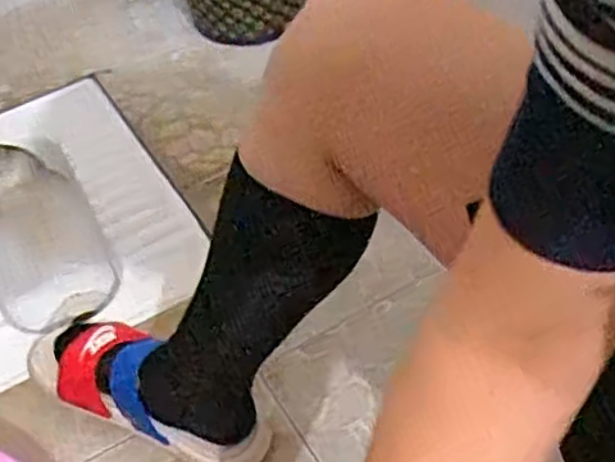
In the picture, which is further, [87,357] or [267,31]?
[267,31]

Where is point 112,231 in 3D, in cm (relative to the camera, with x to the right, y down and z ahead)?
(-24.9, 0.1, 94.3)

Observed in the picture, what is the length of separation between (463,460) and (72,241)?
2.699ft

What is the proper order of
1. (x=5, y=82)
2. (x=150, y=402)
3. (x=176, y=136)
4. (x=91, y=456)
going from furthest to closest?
(x=5, y=82)
(x=176, y=136)
(x=91, y=456)
(x=150, y=402)

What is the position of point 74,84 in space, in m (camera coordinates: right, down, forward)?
(-0.348, -0.220, 1.104)

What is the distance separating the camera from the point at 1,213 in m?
1.080

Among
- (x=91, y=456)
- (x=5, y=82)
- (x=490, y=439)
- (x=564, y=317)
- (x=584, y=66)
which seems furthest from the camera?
(x=5, y=82)

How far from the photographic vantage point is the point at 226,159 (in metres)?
0.995

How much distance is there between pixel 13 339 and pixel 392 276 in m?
0.444

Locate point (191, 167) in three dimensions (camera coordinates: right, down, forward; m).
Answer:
(-0.155, -0.085, 0.994)

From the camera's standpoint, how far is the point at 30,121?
1074 millimetres

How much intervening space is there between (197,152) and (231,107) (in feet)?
0.283

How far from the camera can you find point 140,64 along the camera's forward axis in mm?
1133

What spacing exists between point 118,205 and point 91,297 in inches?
5.39

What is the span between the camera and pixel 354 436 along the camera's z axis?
0.733 m

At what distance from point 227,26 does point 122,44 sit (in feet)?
0.898

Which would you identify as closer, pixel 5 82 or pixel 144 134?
pixel 144 134

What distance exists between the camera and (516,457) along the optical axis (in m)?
0.371

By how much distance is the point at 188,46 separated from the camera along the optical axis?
1.112 m

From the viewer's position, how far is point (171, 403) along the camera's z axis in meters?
0.669

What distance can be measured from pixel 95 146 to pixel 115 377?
0.447 m

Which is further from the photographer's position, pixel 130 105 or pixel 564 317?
pixel 130 105

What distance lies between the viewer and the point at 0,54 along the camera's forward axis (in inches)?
46.42
